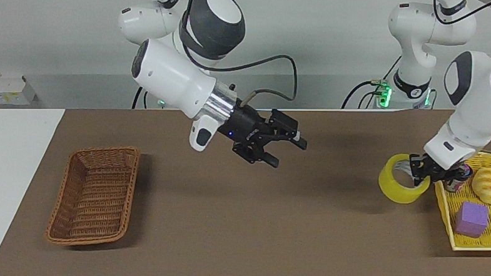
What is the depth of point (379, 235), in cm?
98.5
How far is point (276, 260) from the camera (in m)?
0.939
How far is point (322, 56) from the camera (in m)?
1.835
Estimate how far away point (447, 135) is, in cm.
75.0
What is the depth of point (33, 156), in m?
1.117
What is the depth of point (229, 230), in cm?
98.9
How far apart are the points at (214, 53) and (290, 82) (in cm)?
132.3
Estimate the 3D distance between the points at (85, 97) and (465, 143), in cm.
192.2
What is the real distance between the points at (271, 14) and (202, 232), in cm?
108.6
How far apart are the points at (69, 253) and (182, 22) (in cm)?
63.9
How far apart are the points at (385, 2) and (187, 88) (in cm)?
127.7
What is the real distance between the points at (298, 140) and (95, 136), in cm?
73.7
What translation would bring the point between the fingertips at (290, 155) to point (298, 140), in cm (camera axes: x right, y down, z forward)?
1.4, -2.6, -5.2
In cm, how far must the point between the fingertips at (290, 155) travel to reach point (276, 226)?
25.5
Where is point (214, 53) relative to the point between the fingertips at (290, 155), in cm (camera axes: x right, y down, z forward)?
-13.4, -16.9, -13.8
